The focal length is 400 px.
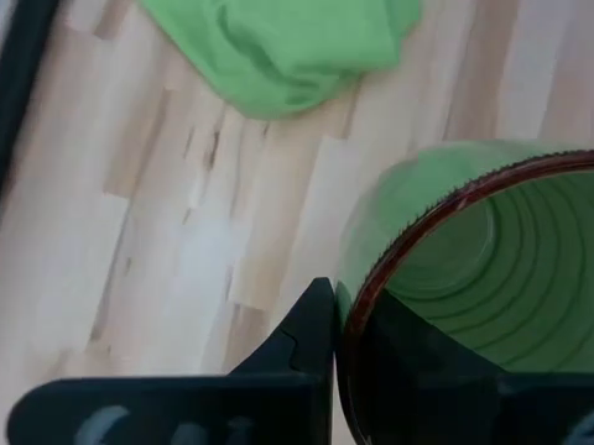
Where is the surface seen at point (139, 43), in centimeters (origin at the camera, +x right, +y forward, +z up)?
(-12.5, 31.9, 14.2)

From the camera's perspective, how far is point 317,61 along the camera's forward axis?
0.275 metres

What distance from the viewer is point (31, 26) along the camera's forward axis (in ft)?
1.002

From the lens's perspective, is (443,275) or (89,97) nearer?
(443,275)

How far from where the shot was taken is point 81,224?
312mm

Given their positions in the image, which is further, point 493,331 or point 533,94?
point 533,94

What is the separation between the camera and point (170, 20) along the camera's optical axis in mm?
312

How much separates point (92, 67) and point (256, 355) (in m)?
0.328

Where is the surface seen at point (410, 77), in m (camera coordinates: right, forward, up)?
(0.093, 0.328, 0.120)

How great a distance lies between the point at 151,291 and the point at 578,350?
277 millimetres

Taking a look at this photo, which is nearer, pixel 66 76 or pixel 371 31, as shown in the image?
pixel 371 31

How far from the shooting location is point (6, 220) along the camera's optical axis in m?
0.310

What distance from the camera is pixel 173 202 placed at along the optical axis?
0.316 m

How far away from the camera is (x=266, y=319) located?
1.036ft

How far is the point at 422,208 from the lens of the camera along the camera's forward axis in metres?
0.077

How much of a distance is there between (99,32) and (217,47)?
0.100 metres

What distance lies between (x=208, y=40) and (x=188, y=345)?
0.235 meters
